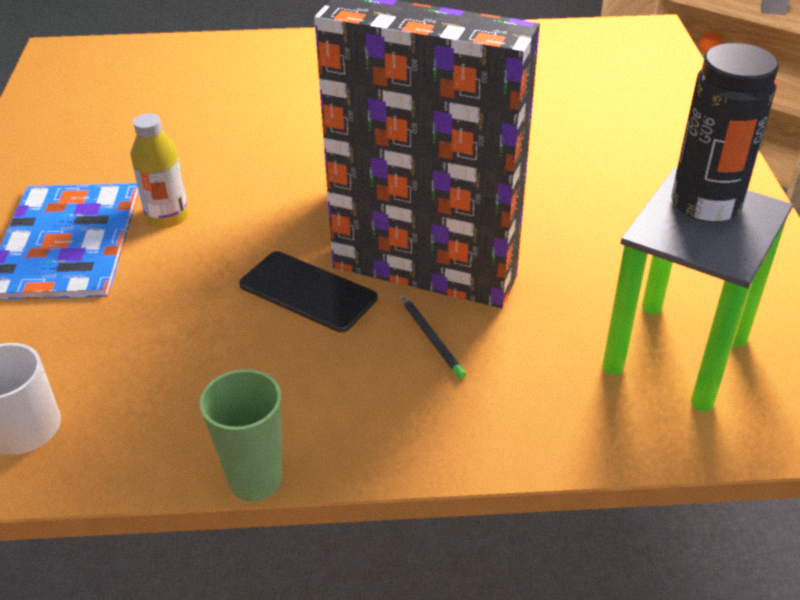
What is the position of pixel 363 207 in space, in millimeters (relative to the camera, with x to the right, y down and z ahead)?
(-39, -98, 1024)

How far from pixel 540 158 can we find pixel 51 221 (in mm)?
618

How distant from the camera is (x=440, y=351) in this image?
988 millimetres

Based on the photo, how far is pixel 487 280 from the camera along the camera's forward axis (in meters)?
1.027

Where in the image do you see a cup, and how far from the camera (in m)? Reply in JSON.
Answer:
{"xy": [248, 444], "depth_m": 0.796}

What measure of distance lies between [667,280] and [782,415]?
178 millimetres

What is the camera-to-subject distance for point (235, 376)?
0.829 m

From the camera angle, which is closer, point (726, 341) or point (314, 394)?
point (726, 341)

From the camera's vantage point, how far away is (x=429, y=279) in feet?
3.466

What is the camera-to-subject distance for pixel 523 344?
1.005 m

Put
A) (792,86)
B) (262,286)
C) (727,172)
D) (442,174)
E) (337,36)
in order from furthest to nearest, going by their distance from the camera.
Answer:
(792,86) > (262,286) > (442,174) > (337,36) > (727,172)

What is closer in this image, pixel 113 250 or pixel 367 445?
pixel 367 445

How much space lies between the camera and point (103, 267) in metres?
1.089

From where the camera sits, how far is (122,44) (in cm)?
151.5

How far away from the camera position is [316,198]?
3.944 ft

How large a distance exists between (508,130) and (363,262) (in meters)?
0.255

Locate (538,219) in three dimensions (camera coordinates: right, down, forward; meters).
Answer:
(0.167, -0.097, 1.165)

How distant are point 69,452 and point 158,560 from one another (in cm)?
93.5

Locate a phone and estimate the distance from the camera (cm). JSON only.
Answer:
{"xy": [309, 291], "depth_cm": 105.8}
